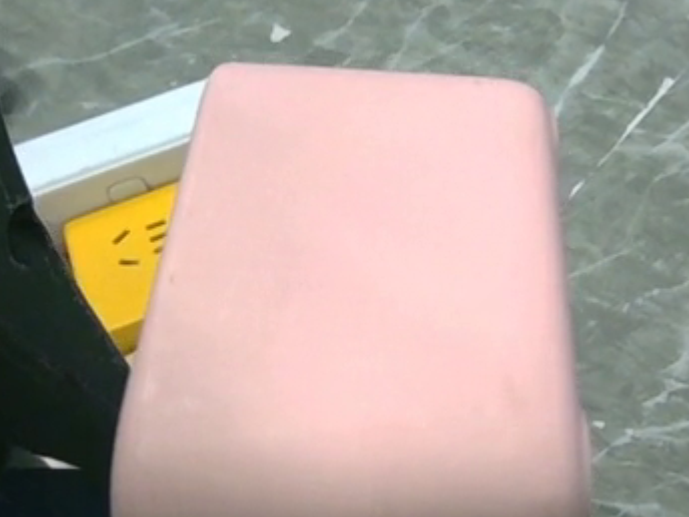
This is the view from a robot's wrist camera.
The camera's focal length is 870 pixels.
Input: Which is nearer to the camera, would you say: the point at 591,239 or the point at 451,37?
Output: point at 591,239
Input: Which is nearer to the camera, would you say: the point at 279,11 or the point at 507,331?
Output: point at 507,331
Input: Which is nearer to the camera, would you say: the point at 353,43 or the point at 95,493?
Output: point at 95,493
